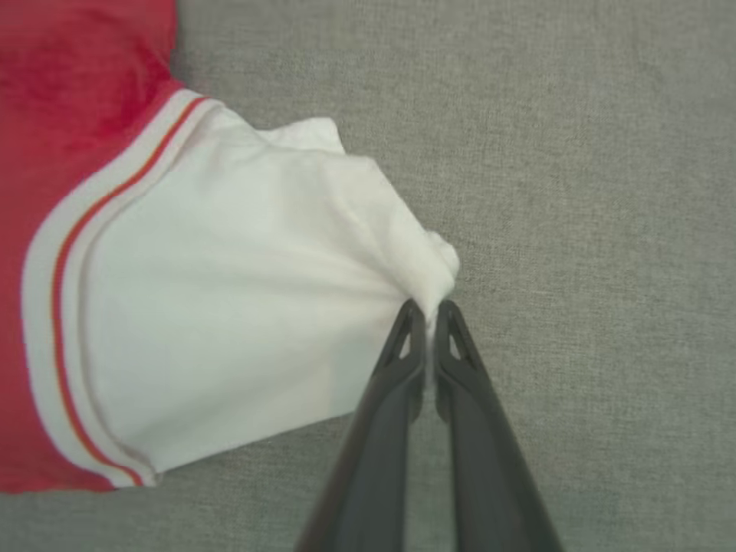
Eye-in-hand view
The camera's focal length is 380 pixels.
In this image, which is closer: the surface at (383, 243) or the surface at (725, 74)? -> The surface at (383, 243) is nearer.
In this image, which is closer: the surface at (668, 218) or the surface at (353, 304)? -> The surface at (353, 304) is nearer.
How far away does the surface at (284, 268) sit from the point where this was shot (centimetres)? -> The surface at (284, 268) sits about 12.9 cm away.
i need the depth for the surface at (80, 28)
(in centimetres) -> 14.0 cm.
